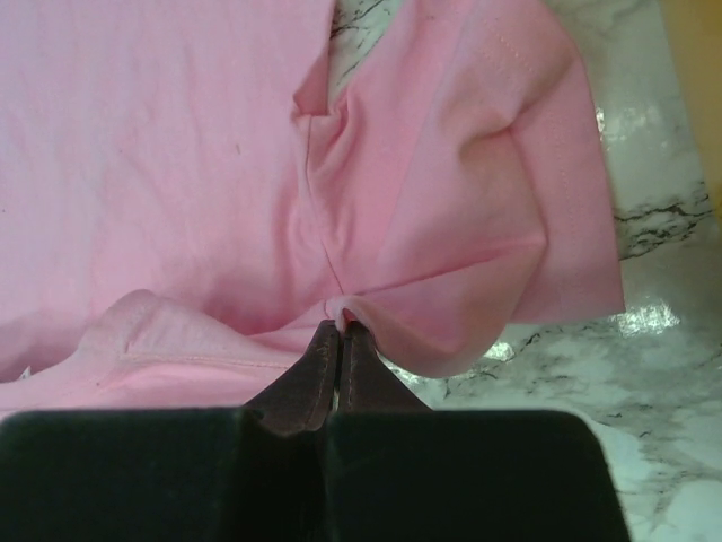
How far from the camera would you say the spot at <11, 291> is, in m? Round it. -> 0.34 m
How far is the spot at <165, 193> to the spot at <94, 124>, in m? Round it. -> 0.07 m
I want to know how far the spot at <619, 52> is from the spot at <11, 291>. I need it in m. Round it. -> 0.41 m
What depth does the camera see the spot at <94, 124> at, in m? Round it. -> 0.26 m
